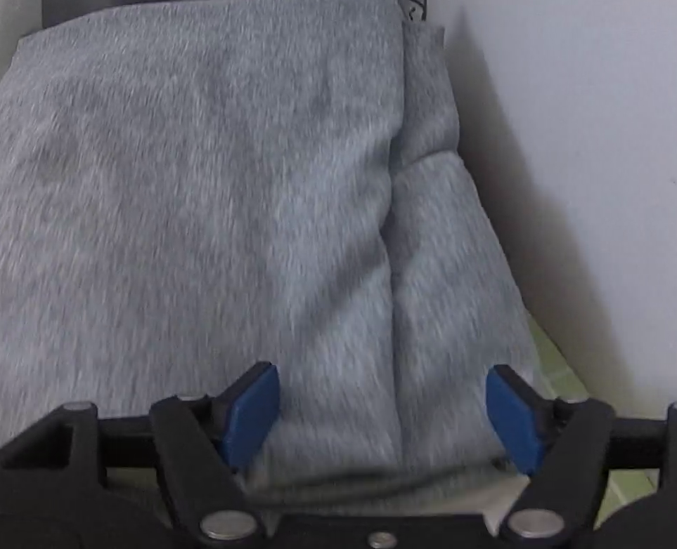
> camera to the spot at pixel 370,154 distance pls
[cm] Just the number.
20.5
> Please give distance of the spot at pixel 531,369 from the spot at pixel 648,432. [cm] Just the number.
10.3
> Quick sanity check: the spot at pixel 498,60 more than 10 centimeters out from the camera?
yes
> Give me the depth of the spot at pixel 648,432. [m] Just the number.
0.077
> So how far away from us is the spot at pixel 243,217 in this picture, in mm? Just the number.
190
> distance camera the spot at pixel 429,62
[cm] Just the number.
24.9
